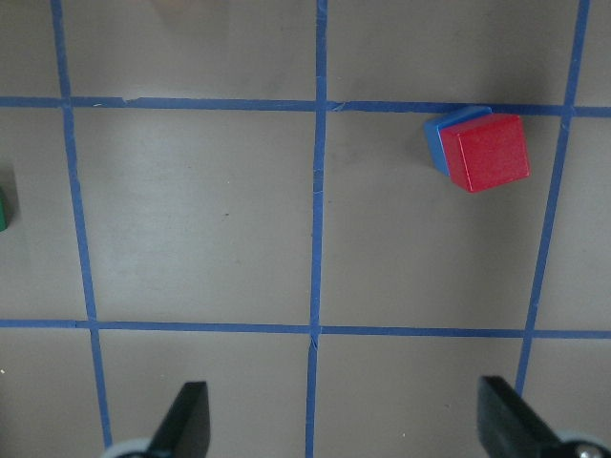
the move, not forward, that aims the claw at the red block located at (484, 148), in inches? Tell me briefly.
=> Slide 4.9 inches to the right and 3.9 inches up.
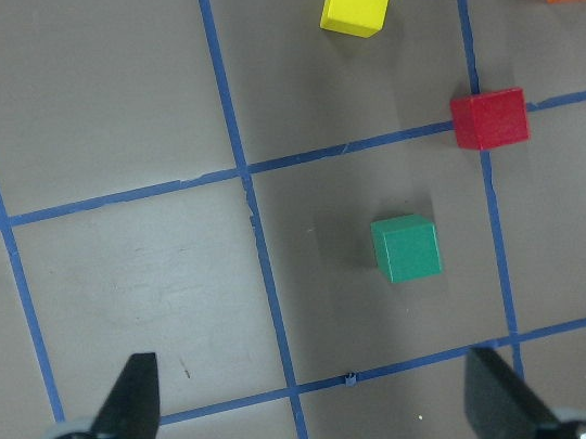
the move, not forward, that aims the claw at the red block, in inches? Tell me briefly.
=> Slide 7.3 inches to the right and 3.1 inches up.
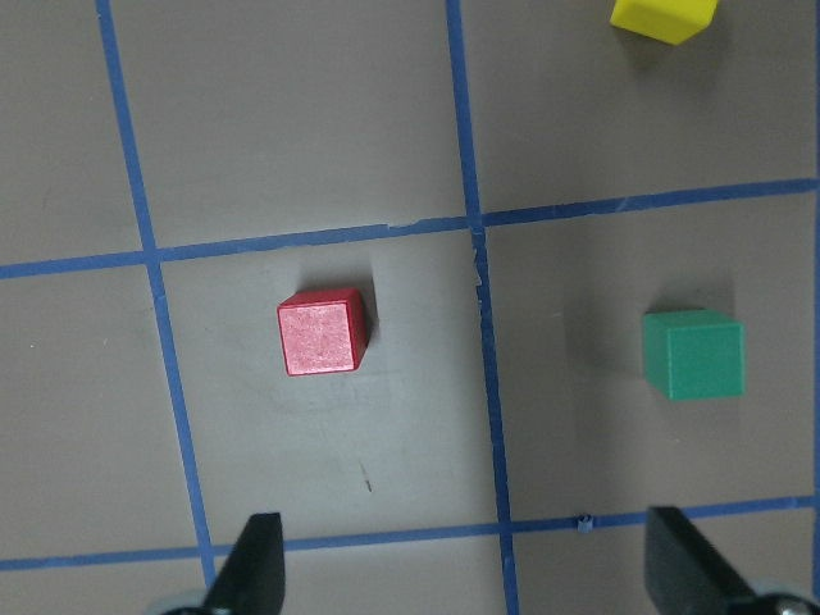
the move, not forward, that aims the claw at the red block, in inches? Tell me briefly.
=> Slide 2.9 inches to the left and 0.7 inches up.
